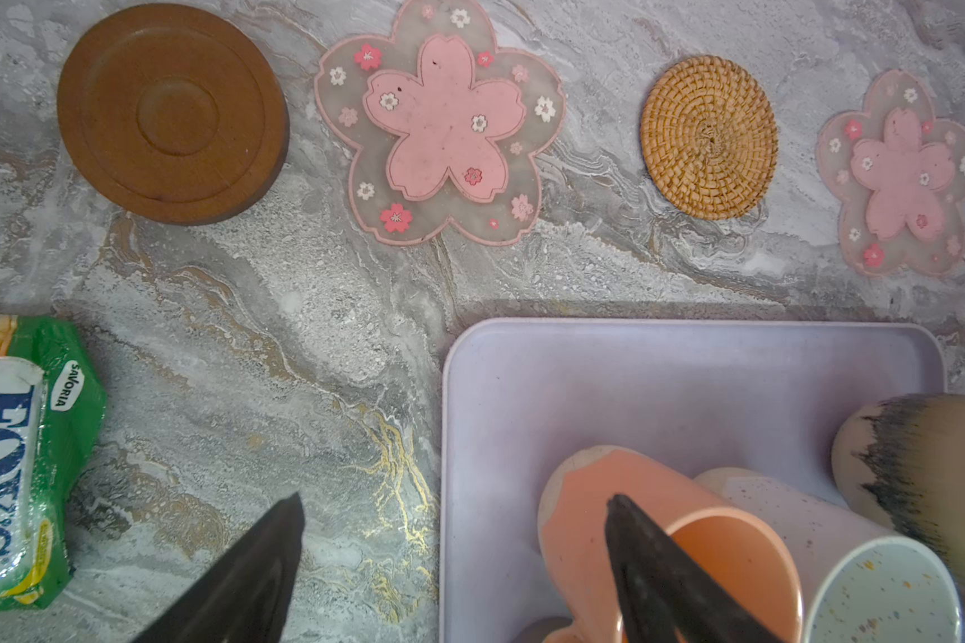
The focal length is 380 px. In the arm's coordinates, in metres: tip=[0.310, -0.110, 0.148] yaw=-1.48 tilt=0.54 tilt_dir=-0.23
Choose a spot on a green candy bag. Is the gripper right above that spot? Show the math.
Green candy bag: at (12, 394)
Where the gripper would land: (412, 399)
Offset right in the picture ≈ -0.190 m
Offset up in the picture ≈ 0.012 m
Picture right, in the arm's axes = (cos(yaw), sin(yaw)) = (cos(-1.48), sin(-1.48)) = (0.091, -0.996)
Picture up, in the arm's axes = (-sin(yaw), cos(yaw)) = (0.996, 0.091)
Move = offset right * picture right + offset up * picture up = -0.190 * (0.091, -0.996) + 0.012 * (0.996, 0.091) = (-0.005, 0.190) m
New position = tip + move = (0.310, -0.110) + (-0.005, 0.190) = (0.305, 0.080) m
Length of the move = sqrt((-0.005)^2 + 0.190^2) = 0.190 m
Lined up (within 0.02 m)? 0.190 >= 0.02, so no
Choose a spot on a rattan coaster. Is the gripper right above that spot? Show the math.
Rattan coaster: at (707, 116)
Where the gripper would land: (412, 399)
Offset right in the picture ≈ 0.204 m
Offset up in the picture ≈ 0.177 m
Picture right, in the arm's axes = (cos(yaw), sin(yaw)) = (cos(-1.48), sin(-1.48)) = (0.091, -0.996)
Picture up, in the arm's axes = (-sin(yaw), cos(yaw)) = (0.996, 0.091)
Move = offset right * picture right + offset up * picture up = 0.204 * (0.091, -0.996) + 0.177 * (0.996, 0.091) = (0.195, -0.187) m
New position = tip + move = (0.310, -0.110) + (0.195, -0.187) = (0.505, -0.297) m
Length of the move = sqrt(0.195^2 + (-0.187)^2) = 0.270 m
Lined up (within 0.02 m)? 0.270 >= 0.02, so no
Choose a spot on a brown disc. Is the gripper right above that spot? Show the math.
Brown disc: at (173, 109)
Where the gripper would land: (412, 399)
Offset right in the picture ≈ -0.130 m
Offset up in the picture ≈ 0.151 m
Picture right, in the arm's axes = (cos(yaw), sin(yaw)) = (cos(-1.48), sin(-1.48)) = (0.091, -0.996)
Picture up, in the arm's axes = (-sin(yaw), cos(yaw)) = (0.996, 0.091)
Move = offset right * picture right + offset up * picture up = -0.130 * (0.091, -0.996) + 0.151 * (0.996, 0.091) = (0.139, 0.143) m
New position = tip + move = (0.310, -0.110) + (0.139, 0.143) = (0.449, 0.033) m
Length of the move = sqrt(0.139^2 + 0.143^2) = 0.199 m
Lined up (within 0.02 m)? 0.199 >= 0.02, so no
